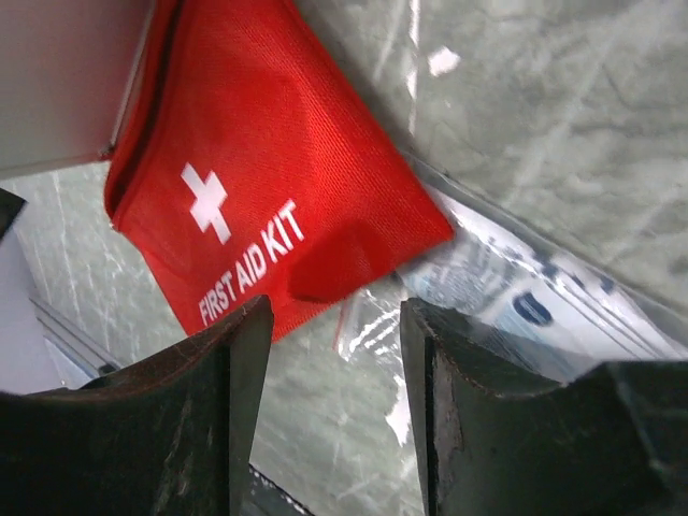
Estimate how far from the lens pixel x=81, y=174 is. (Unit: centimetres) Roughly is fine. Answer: approx. 30 cm
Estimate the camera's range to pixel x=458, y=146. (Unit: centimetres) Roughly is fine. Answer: approx. 12 cm
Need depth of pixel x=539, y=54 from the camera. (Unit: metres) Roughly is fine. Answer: approx. 0.10 m
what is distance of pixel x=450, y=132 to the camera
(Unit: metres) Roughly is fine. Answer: approx. 0.12 m
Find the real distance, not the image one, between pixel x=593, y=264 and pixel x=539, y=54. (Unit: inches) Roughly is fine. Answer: approx. 2 in
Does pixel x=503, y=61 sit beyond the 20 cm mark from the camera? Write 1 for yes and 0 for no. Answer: 0
